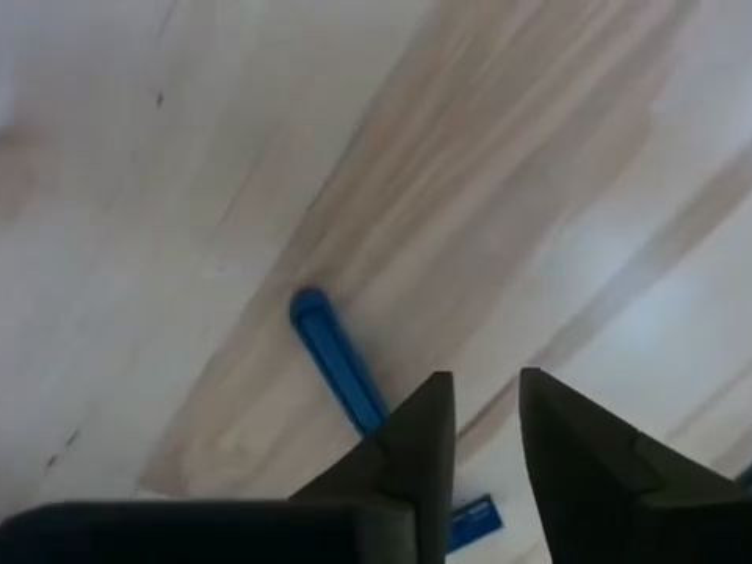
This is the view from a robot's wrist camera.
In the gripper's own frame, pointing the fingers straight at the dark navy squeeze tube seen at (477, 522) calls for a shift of 0.2 cm right and 9.5 cm down.
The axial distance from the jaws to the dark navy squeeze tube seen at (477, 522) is 5.4 cm.
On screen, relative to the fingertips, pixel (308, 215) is higher.
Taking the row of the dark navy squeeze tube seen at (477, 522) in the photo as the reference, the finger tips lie above it.
